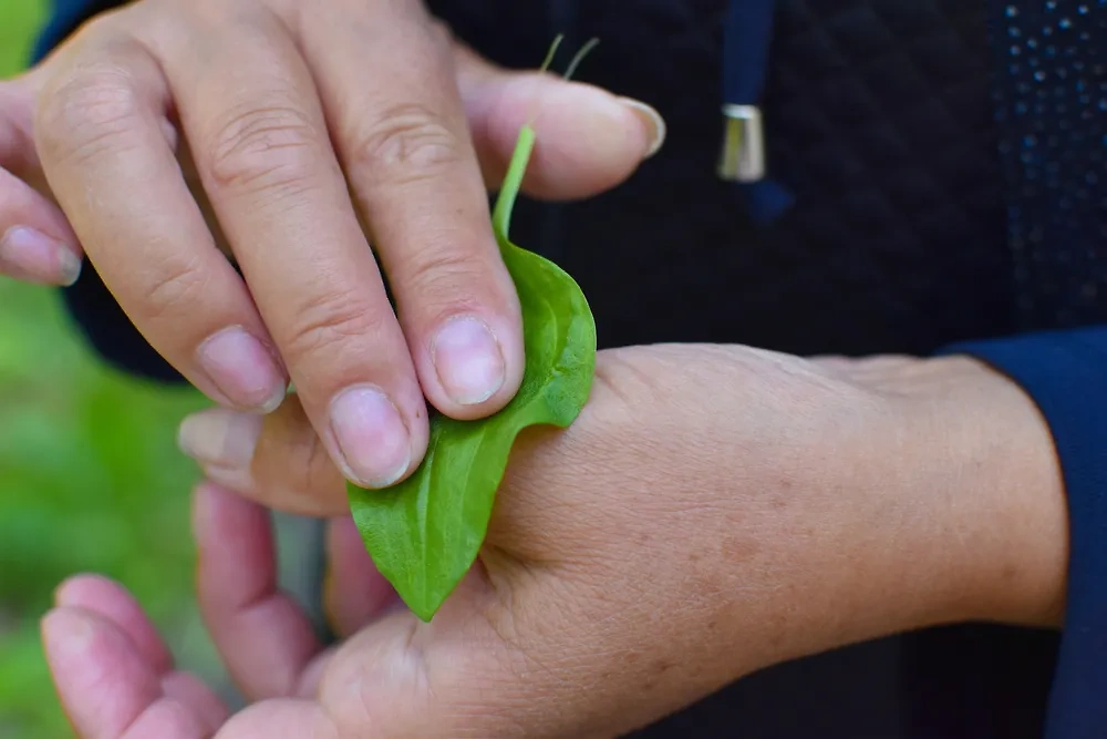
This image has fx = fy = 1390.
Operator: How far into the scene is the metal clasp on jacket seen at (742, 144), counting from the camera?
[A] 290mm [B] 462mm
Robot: [A] 290mm
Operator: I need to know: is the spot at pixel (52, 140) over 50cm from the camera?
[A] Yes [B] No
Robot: [B] No
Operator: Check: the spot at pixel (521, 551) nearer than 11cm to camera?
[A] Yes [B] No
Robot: [B] No
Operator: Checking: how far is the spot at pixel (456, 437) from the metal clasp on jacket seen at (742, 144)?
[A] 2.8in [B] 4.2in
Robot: [B] 4.2in
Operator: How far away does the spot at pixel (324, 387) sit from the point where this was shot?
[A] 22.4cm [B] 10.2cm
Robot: [A] 22.4cm
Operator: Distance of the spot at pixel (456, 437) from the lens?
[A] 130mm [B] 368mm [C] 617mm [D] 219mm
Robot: [D] 219mm
